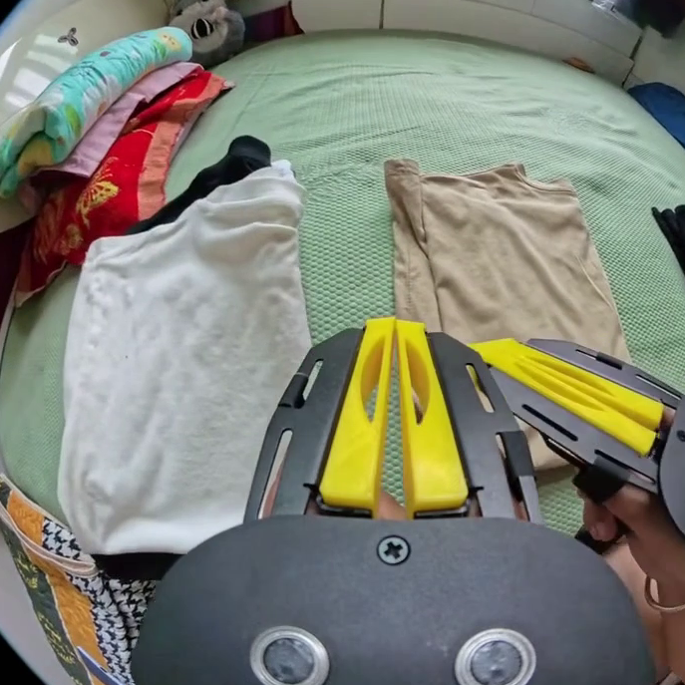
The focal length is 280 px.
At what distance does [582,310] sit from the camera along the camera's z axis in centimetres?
28.3

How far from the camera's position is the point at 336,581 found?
0.142ft

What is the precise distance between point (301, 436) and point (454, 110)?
2.416ft

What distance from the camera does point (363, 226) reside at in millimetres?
374

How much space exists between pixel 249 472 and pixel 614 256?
1.988 ft

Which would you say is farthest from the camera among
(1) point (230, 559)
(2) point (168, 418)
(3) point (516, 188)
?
(3) point (516, 188)

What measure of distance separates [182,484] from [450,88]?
0.979 meters

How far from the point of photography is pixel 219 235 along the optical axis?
0.870 ft

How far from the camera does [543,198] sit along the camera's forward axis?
336 millimetres

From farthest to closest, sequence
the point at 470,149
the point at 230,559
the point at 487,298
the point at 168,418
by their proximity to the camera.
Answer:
the point at 470,149, the point at 487,298, the point at 168,418, the point at 230,559

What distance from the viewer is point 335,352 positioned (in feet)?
0.344

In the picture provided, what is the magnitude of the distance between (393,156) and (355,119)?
0.177 m

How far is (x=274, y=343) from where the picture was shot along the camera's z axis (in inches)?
9.79

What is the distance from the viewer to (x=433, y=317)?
306 millimetres

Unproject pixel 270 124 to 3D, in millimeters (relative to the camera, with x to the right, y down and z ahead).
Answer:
(-195, -504, 539)

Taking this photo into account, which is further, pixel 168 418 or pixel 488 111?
pixel 488 111

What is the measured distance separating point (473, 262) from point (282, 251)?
22.8cm

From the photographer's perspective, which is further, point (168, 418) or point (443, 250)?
point (443, 250)

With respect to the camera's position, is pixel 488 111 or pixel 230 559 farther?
pixel 488 111

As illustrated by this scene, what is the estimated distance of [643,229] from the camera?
306mm

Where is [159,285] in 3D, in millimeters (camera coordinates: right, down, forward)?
(-207, -60, 278)

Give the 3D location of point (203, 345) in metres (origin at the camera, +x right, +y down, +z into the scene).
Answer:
(-0.136, 0.003, 0.261)

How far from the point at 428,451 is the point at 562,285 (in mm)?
371
